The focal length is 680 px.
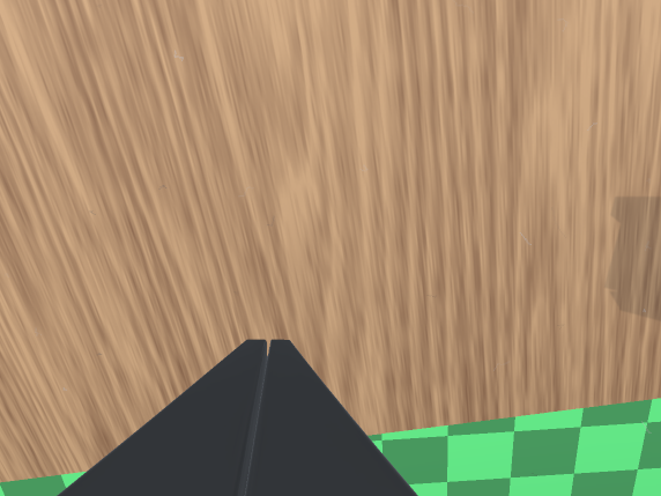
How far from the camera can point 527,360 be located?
0.798ft

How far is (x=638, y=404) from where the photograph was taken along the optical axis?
256 millimetres

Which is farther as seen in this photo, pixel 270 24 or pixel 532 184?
pixel 532 184

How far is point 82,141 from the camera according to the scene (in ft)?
0.654

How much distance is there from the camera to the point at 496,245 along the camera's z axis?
0.720 ft

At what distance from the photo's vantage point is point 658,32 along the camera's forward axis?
0.613 ft

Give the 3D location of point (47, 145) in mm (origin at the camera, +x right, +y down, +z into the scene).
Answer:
(-83, -30, 200)

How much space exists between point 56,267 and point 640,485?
0.239m

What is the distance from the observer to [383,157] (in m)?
0.204

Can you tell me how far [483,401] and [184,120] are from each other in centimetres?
14.7

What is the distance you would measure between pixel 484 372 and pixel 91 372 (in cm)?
14.0

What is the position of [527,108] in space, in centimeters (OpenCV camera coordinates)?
(5.7, -4.0, 19.7)

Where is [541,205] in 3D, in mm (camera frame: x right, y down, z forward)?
(66, -13, 213)

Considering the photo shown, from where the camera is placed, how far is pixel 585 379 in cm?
24.8

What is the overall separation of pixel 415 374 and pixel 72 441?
0.431ft

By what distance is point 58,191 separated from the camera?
0.680ft

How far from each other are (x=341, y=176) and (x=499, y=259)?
2.35 inches

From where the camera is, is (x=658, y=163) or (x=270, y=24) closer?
(x=270, y=24)

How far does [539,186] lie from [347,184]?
0.059m

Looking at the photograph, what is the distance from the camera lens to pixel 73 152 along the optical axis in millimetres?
201
